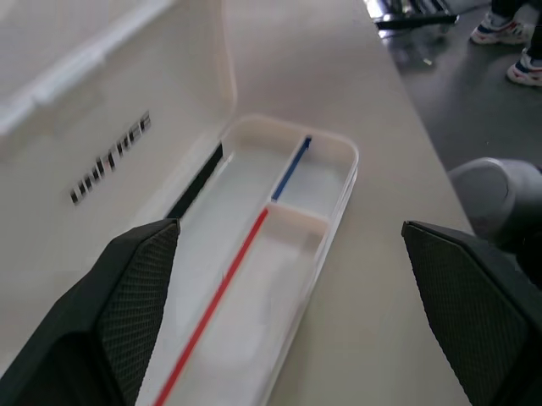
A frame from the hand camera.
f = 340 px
**Question:** Kindly provide the distance between the point at column 165, row 251 and the point at column 69, row 127. Measure in inches.
**Answer:** 2.7

**Question:** Kindly provide the distance between the point at column 358, row 167 and the point at column 472, row 384. Measure in inches.
**Answer:** 5.7

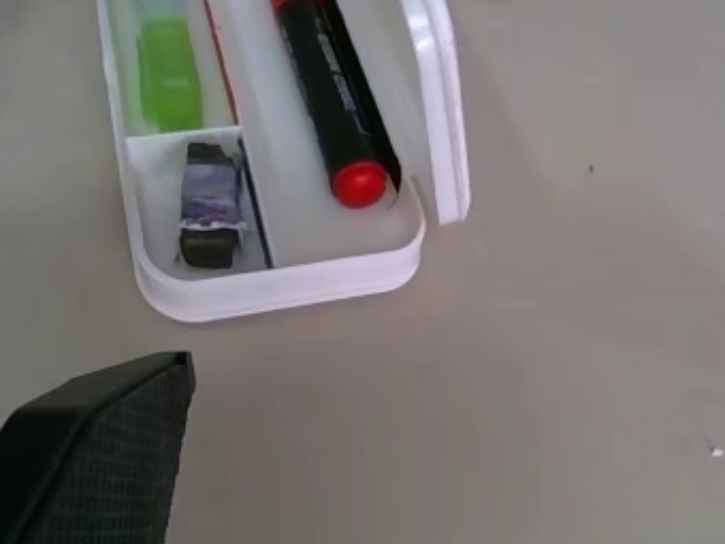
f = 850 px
**Question:** Kindly provide the distance between the point at column 715, row 208 and the point at column 105, row 116. Measure in inches.
**Answer:** 8.9

**Question:** Kindly provide the distance between the point at column 301, row 212 and the point at column 9, row 329. Measure in inches.
**Answer:** 3.7

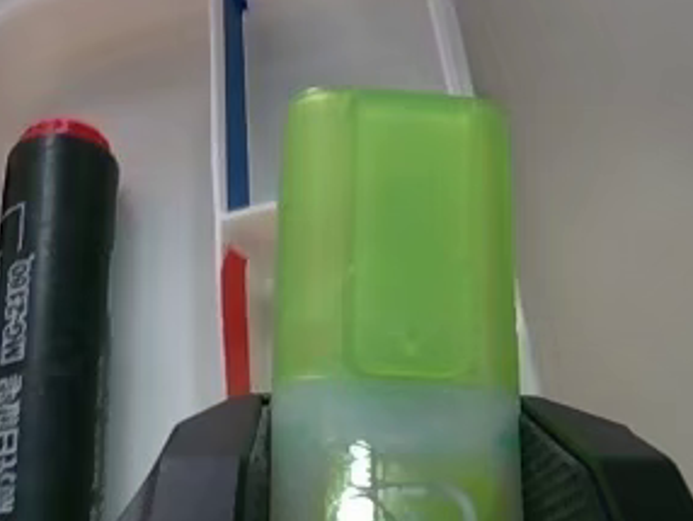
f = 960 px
**Question:** Kindly provide the distance between the point at column 662, row 279 and the point at column 178, row 444. Measure in inches.
**Answer:** 3.1

**Question:** Kindly provide the distance between the point at column 396, row 306 and the point at column 54, row 47. Measure in inches.
**Answer:** 4.8

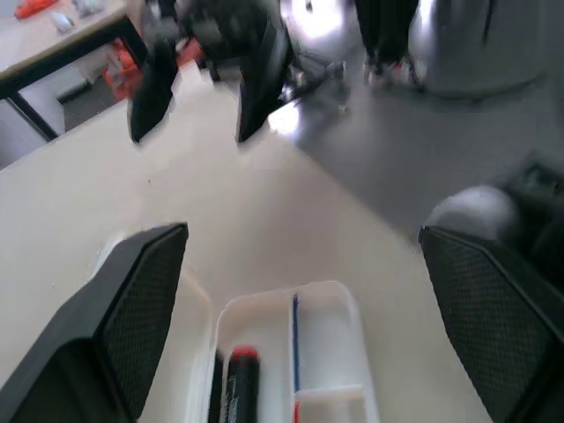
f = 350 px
**Question:** Kindly provide the distance between the point at column 250, row 69 and the point at column 302, row 341. Measure in inches.
**Answer:** 7.1

**Question:** Kindly provide the distance between the point at column 228, row 327 and the point at column 274, row 405. Measure in inches.
**Answer:** 2.5

